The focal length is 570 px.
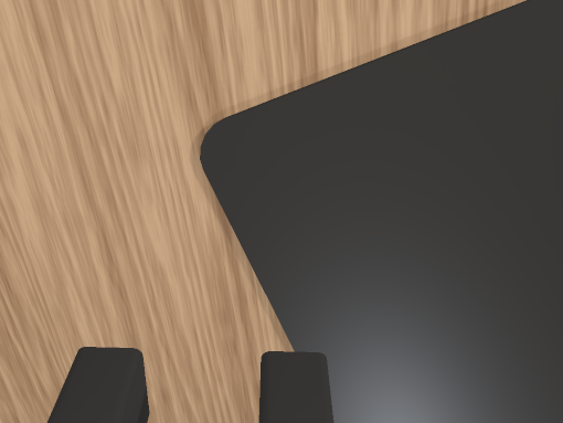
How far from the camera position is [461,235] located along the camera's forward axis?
0.509ft

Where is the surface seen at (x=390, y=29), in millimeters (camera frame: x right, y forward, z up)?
(24, 129, 41)

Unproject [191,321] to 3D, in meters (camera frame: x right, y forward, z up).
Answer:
(-0.027, 0.169, -0.033)

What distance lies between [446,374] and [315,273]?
5.7 centimetres

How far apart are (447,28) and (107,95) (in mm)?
80

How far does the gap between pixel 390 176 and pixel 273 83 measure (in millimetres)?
38

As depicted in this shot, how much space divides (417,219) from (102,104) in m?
0.085

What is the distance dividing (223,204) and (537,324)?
0.324 feet

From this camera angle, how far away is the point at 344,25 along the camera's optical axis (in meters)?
0.128

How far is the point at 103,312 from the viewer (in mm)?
167

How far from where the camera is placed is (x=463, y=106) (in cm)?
13.7

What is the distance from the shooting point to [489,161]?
145 mm

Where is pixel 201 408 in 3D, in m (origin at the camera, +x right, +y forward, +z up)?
(-0.026, 0.187, -0.064)

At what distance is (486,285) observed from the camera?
0.537 feet

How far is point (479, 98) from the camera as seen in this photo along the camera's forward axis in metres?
0.136

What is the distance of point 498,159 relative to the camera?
0.474ft

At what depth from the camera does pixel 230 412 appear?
18.9cm
